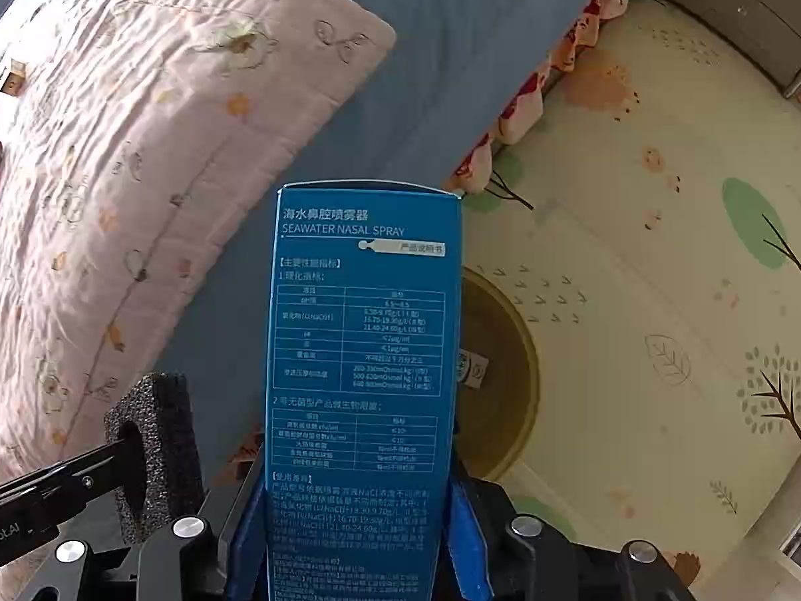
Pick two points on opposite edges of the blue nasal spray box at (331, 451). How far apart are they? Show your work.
Actual size ≈ 4.5 cm
Edge pixels: (266, 448), (449, 458)
Apparent size = sqrt((449 - 266)^2 + (458 - 448)^2) = 183 px
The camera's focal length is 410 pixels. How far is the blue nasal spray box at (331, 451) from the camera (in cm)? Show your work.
Distance from the camera = focal length * actual size / apparent size = 410 * 4.5 / 183 = 10.1 cm
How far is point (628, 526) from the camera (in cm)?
55.6
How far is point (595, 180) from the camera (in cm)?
58.7
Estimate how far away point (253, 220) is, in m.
0.292
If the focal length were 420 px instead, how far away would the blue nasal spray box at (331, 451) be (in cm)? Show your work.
Distance from the camera = focal length * actual size / apparent size = 420 * 4.5 / 183 = 10.3 cm
